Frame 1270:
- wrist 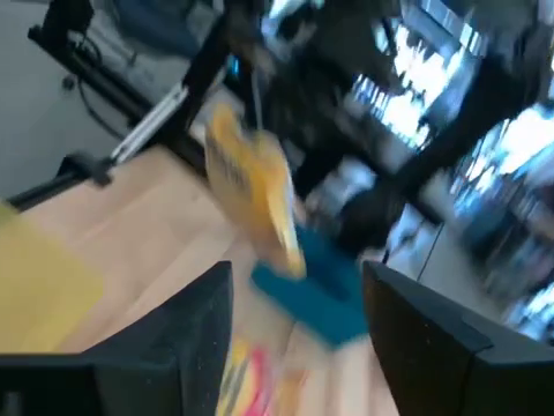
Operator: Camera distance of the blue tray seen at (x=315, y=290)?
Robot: about 0.496 m
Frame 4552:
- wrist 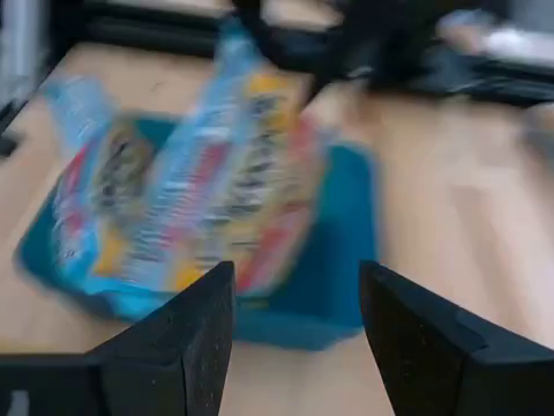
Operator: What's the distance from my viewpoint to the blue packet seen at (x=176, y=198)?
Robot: about 0.185 m
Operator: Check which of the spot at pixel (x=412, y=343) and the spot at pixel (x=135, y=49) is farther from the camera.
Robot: the spot at pixel (x=135, y=49)
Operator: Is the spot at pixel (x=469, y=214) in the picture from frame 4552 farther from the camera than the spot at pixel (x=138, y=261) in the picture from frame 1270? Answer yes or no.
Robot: no
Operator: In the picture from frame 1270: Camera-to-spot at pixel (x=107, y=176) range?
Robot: about 0.489 m
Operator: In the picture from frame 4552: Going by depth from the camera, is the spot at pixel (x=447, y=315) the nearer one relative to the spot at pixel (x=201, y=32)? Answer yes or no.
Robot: yes
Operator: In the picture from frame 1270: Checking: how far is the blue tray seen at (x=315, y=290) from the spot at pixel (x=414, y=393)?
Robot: about 0.425 m
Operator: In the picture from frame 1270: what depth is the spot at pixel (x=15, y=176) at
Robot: about 1.373 m
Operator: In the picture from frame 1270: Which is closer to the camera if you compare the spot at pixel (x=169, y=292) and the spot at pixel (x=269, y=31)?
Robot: the spot at pixel (x=269, y=31)
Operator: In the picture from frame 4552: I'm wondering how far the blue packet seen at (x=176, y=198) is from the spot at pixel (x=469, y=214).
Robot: about 0.252 m
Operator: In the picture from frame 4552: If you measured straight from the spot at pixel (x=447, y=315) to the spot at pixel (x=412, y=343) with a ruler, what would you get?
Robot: about 0.009 m
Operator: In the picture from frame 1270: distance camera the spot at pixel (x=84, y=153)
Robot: about 0.489 m
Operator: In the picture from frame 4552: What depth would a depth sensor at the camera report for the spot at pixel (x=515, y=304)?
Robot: about 0.272 m
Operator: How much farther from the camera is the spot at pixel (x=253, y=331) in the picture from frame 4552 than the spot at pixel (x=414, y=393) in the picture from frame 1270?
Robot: 0.136 m
